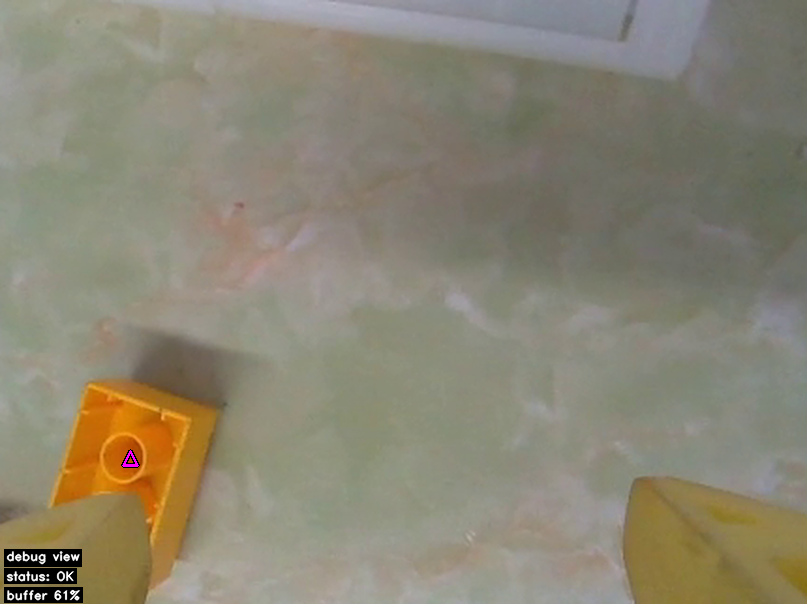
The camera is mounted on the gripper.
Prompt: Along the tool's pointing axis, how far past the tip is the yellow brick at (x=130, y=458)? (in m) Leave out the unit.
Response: 0.081

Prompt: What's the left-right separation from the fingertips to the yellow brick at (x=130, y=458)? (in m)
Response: left by 0.066

